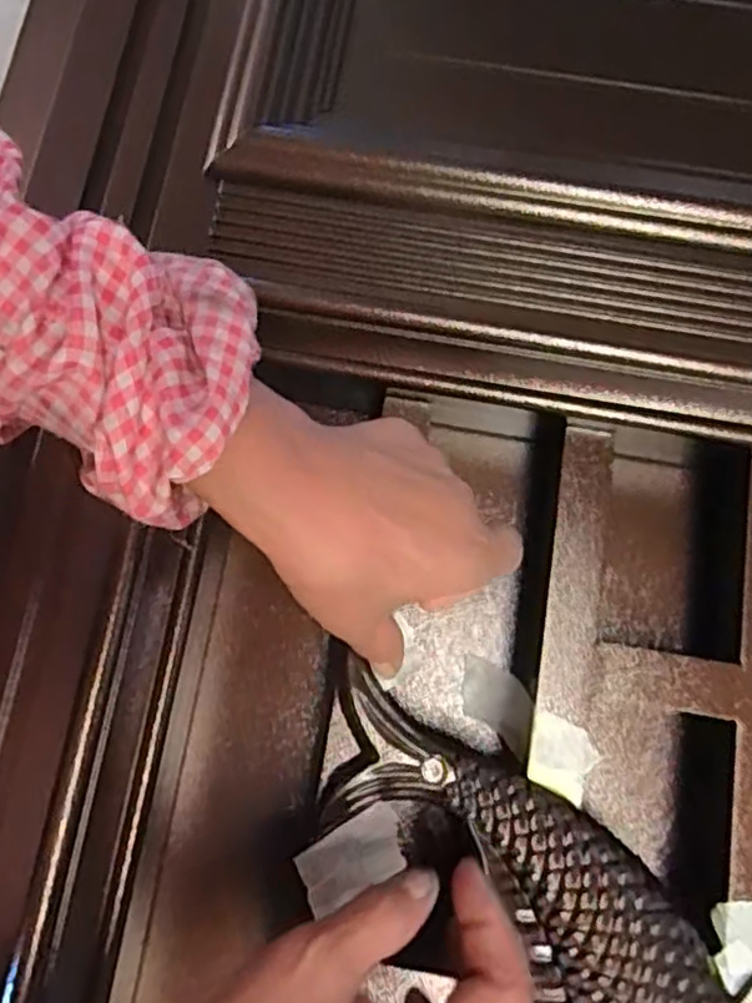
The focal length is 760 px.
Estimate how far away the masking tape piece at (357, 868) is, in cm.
33.9
